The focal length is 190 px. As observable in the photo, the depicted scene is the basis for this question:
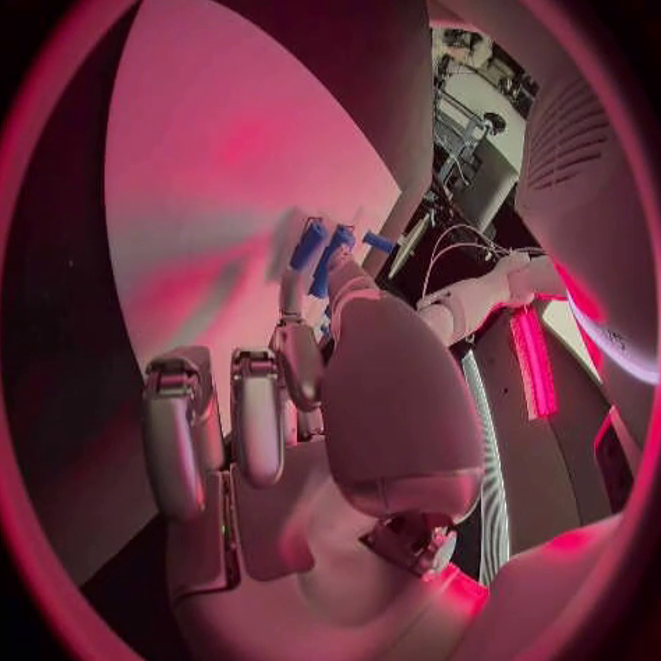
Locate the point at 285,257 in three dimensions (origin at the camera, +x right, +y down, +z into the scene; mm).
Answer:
(-37, -48, 146)

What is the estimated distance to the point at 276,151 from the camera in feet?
0.265

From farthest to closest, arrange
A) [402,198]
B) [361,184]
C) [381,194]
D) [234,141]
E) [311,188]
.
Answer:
[402,198], [381,194], [361,184], [311,188], [234,141]

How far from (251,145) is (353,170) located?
0.352 ft

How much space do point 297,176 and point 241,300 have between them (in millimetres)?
81

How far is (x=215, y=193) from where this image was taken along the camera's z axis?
6.9cm

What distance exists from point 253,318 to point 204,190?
102 mm

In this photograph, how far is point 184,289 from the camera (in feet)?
0.273

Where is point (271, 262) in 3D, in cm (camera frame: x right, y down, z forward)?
(-4.5, -4.1, 13.5)

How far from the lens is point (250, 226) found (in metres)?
0.099

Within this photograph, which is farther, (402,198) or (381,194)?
(402,198)

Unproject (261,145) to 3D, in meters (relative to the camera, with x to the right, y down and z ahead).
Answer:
(-0.034, -0.073, 0.072)

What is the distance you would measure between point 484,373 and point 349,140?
11.017 feet

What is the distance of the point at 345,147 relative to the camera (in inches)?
4.63

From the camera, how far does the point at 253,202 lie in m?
0.090

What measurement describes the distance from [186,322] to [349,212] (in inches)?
6.86

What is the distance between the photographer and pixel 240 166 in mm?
71

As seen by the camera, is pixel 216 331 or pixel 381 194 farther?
pixel 381 194

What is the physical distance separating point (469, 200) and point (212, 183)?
1632 mm

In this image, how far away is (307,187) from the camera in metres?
0.117

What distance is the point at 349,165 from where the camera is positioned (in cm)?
13.6

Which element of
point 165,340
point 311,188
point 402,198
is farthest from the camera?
point 402,198

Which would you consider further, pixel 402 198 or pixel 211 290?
pixel 402 198
